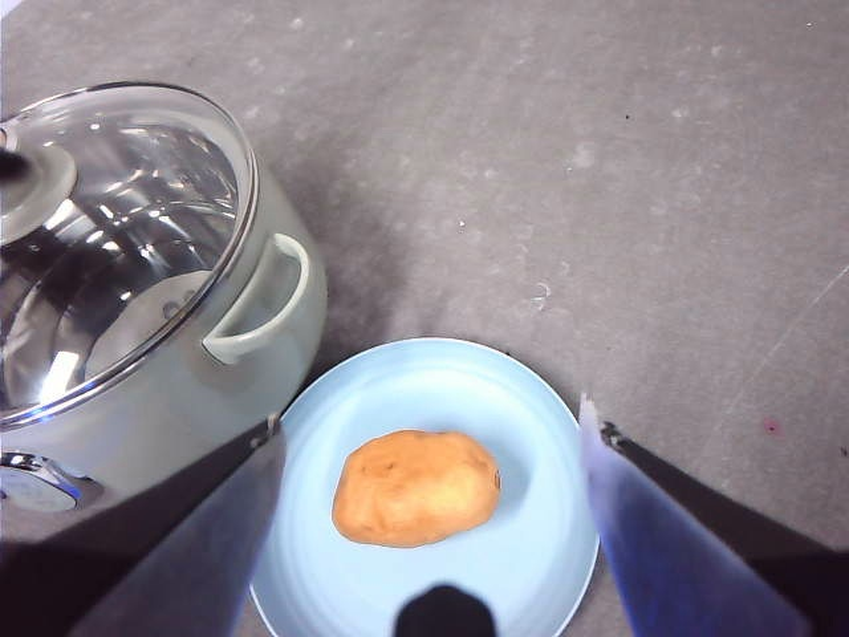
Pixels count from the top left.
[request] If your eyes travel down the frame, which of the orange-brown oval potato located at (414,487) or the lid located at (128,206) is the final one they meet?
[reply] the orange-brown oval potato
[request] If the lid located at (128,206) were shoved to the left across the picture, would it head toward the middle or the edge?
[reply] the edge
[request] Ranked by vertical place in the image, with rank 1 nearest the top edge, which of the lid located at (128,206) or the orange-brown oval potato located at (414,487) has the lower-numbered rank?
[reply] the lid
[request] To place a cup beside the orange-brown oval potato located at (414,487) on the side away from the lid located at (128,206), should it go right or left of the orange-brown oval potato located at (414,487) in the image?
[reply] right
